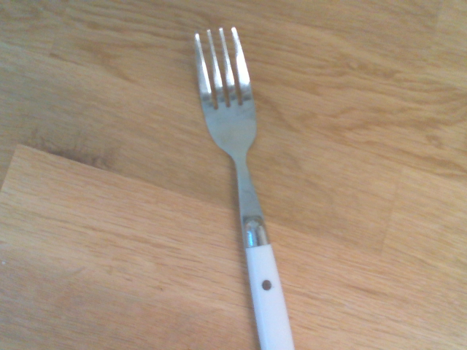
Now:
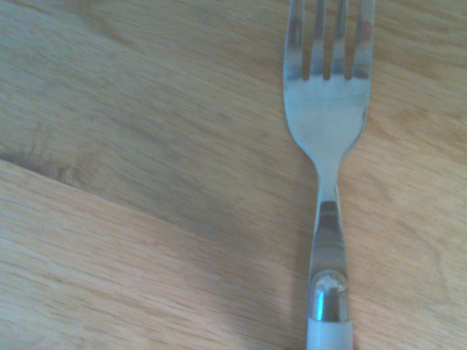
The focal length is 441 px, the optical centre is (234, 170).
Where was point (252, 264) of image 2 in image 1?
[218, 211]
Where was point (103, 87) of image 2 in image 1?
[120, 107]
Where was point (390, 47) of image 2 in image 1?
[292, 78]
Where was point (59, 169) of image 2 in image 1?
[92, 159]
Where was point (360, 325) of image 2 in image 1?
[288, 245]
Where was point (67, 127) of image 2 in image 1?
[97, 132]
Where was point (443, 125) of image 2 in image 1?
[326, 121]
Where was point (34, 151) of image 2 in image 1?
[76, 148]
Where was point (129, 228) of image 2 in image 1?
[139, 194]
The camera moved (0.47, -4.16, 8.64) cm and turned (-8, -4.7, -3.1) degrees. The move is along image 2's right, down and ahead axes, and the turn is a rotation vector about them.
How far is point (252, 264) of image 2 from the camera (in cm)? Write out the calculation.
Same point in image 1: (218, 211)
Lens distortion: small
Without the rotation = (218, 211) rotated by (8, 4.7, 3.1) degrees = (254, 149)
Shift in y = 149 - 264 = -115 px
Pixels from centre = 149 - 170 = -21 px
Depth = (focal length × move down - pixels from centre × move ahead) / shift = (441 × (-4.16) - (-21) × 8.64) / (-115) = (-1834.56 - (-181.44)) / (-115) = -1653.12 / (-115) = 14.4 cm
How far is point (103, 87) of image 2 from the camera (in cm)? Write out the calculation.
Same point in image 1: (120, 107)
Lens distortion: small
Without the rotation = (120, 107) rotated by (8, 4.7, 3.1) degrees = (160, 39)
Shift in x = 160 - 103 = 57 px
Pixels from centre = 160 - 234 = -74 px
Depth = (focal length × move right - pixels from centre × move ahead) / shift = (441 × 0.47 - (-74) × 8.64) / 57 = (207.27 - (-639.36)) / 57 = 846.63 / 57 = 14.9 cm
